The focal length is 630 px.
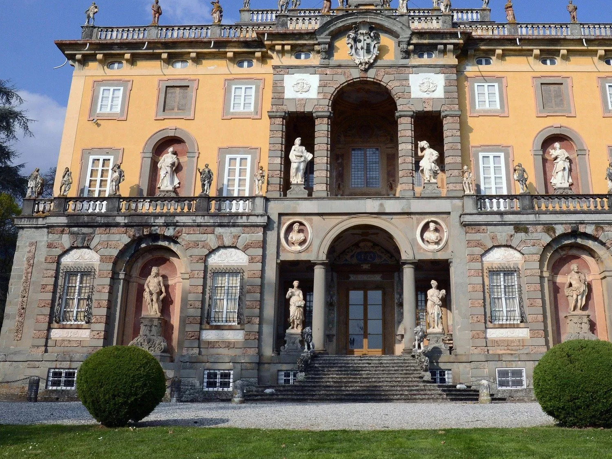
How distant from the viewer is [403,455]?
9.81 meters

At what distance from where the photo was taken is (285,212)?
983 inches

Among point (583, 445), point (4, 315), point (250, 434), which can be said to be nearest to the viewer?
point (583, 445)

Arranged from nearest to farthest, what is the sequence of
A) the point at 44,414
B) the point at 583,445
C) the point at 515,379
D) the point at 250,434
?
1. the point at 583,445
2. the point at 250,434
3. the point at 44,414
4. the point at 515,379

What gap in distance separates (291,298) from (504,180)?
33.0 feet

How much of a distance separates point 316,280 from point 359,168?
6698 millimetres

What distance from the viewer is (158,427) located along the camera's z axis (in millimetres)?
13511

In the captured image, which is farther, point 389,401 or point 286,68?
point 286,68

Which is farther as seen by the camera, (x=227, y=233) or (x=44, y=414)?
(x=227, y=233)

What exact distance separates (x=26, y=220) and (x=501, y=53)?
68.9 ft

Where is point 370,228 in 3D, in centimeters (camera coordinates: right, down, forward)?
(265, -4, 2531)

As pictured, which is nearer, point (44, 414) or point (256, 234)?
point (44, 414)

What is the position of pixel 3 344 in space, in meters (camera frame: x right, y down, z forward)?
(-11.25, 4.28, 25.09)

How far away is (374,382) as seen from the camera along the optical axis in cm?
2124

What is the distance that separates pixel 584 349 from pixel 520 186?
13.2m

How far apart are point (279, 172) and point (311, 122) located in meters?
3.72

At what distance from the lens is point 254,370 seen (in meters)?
23.4

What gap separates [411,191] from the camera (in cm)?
2460

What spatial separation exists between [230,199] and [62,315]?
7.67 metres

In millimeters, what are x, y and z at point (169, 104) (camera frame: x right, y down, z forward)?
(-5971, -5544, 28219)

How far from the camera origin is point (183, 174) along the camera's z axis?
27281 mm

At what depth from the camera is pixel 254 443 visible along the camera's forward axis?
11.1m

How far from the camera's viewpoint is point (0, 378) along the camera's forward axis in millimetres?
24658
